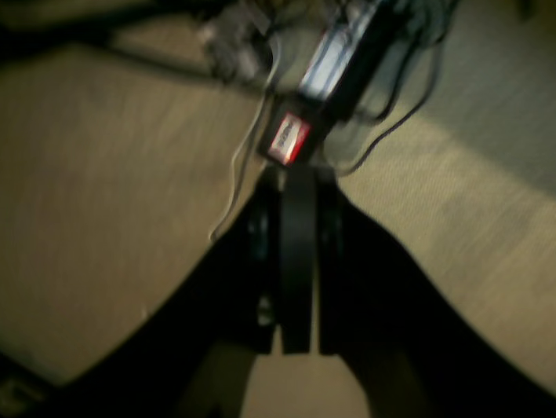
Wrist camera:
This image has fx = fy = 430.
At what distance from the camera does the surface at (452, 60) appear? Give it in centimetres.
~33.1 cm

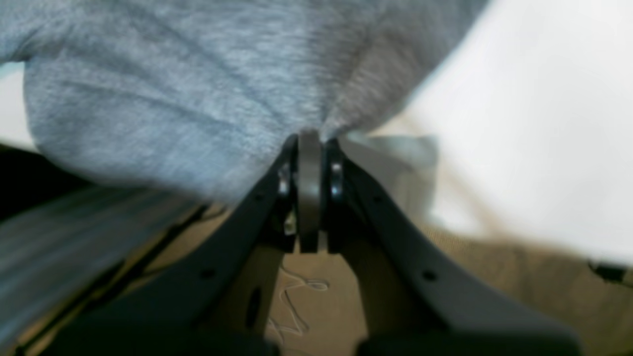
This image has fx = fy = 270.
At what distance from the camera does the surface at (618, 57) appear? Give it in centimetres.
~7.8 cm

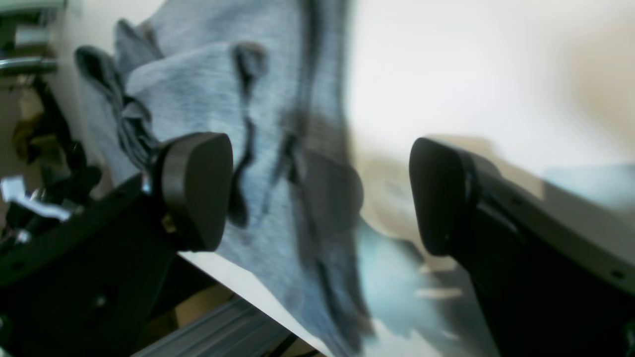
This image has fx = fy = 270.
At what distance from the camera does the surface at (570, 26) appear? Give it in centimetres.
~7.7 cm

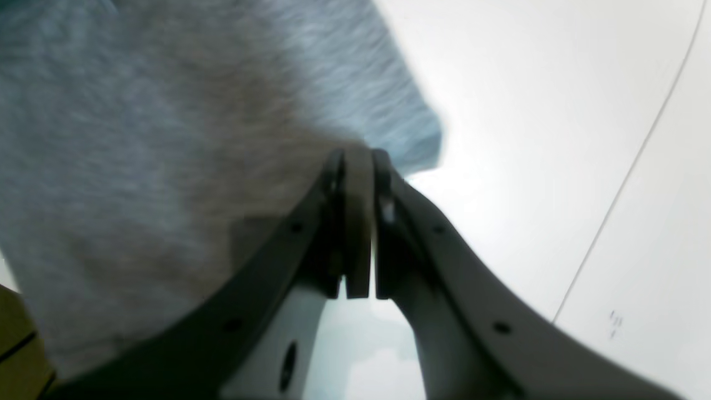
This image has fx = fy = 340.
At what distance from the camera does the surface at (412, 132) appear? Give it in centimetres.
~16.8 cm

